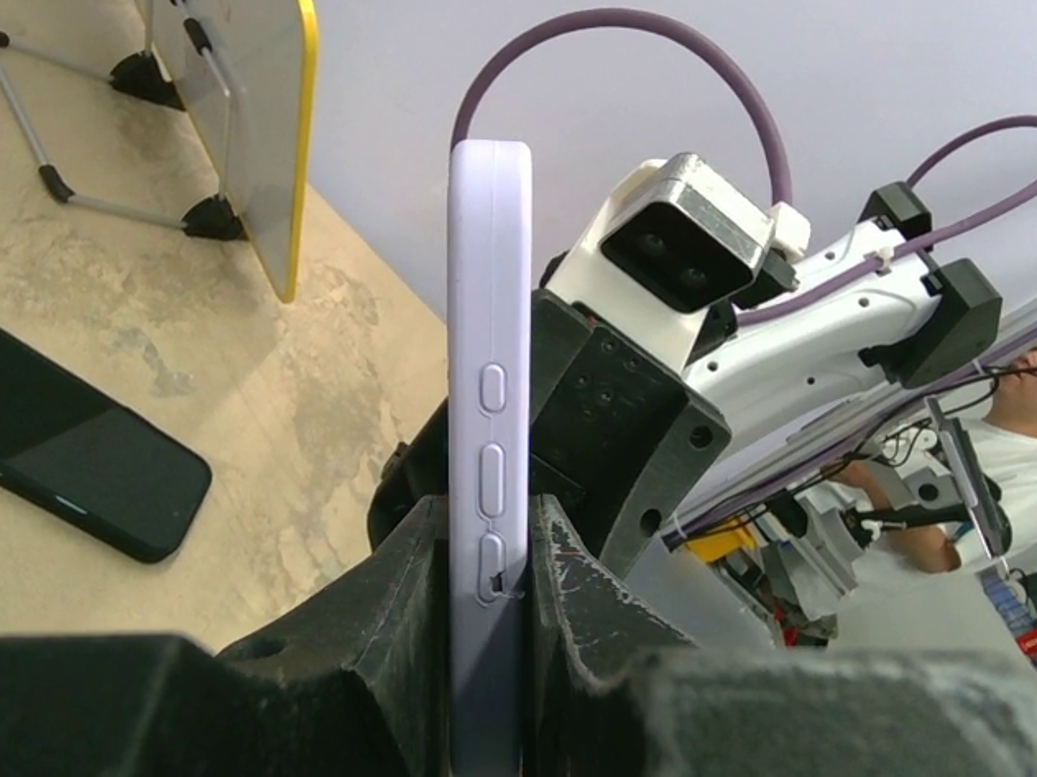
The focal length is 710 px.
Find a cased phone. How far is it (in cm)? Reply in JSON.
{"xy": [492, 168], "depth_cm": 10.4}
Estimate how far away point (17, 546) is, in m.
0.327
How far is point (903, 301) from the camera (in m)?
0.390
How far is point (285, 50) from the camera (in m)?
0.357
